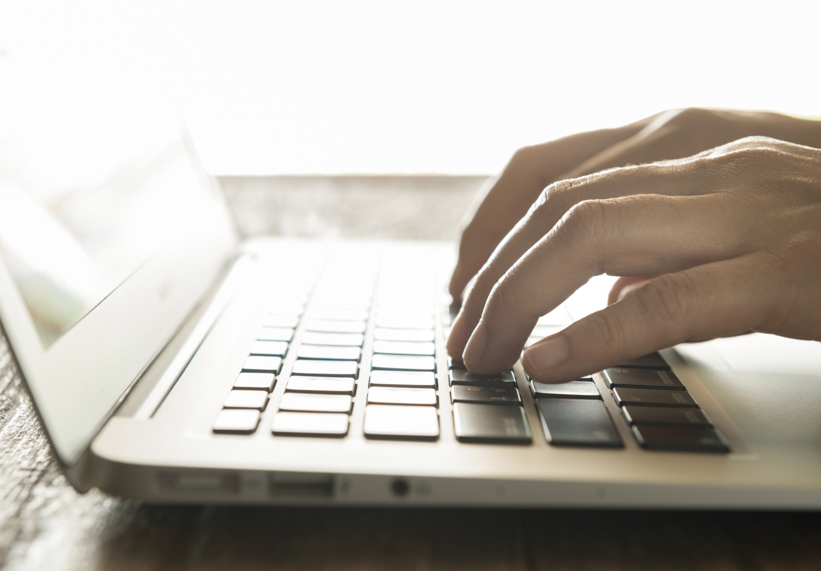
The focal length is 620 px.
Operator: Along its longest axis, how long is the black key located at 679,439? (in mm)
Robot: 17 millimetres
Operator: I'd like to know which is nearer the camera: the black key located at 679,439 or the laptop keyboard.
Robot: The black key
